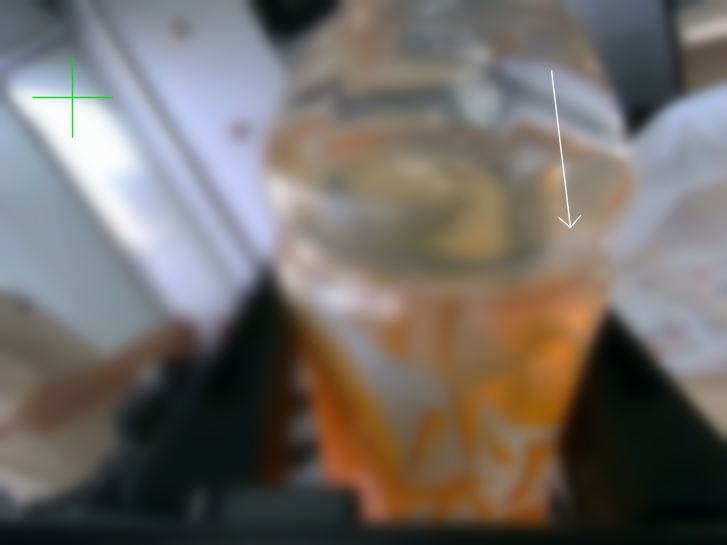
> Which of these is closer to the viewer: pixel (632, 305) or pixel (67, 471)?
pixel (632, 305)
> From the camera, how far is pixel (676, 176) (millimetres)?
553 mm
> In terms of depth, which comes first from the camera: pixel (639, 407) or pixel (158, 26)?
pixel (639, 407)
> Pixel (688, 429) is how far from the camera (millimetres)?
74 mm
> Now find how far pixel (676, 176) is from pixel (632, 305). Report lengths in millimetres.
184 mm
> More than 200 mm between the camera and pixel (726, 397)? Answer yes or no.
yes
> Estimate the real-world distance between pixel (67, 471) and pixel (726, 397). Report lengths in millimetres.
1146 mm
